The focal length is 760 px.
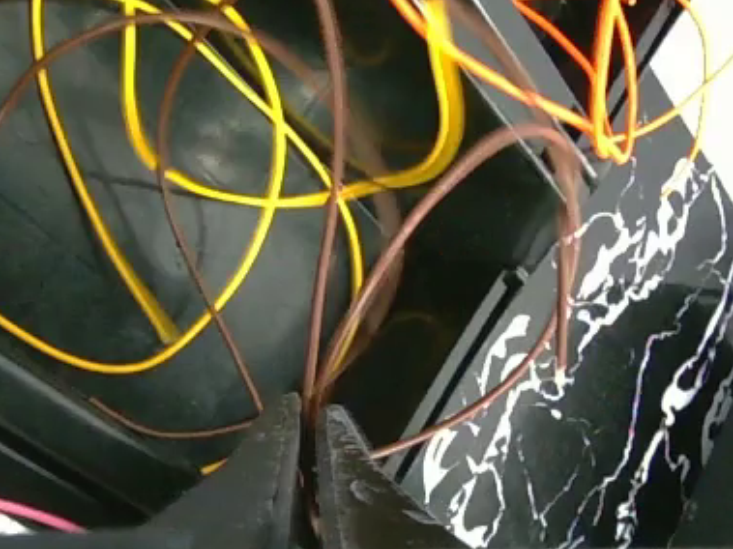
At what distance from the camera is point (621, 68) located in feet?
0.802

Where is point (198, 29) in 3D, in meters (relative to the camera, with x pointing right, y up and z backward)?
(-0.045, 0.065, -0.202)

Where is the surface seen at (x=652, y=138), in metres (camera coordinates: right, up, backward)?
(0.123, 0.059, -0.337)

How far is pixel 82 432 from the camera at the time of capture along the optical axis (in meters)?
0.117

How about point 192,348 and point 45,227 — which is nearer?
point 45,227

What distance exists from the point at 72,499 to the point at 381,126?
0.417ft

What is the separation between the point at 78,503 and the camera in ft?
0.387

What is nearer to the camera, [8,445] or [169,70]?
[8,445]

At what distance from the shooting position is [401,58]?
179 millimetres

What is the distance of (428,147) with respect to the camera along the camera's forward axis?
0.200 metres

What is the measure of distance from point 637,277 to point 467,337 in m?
0.150

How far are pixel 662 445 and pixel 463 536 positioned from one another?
30.8 cm

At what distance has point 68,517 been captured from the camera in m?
0.117

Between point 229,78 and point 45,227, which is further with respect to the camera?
point 229,78

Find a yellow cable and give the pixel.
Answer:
[132, 113]

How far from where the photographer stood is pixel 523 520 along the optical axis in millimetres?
302

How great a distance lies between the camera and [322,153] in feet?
0.759

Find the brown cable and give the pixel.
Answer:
(316, 333)

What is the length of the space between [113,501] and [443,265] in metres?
0.139
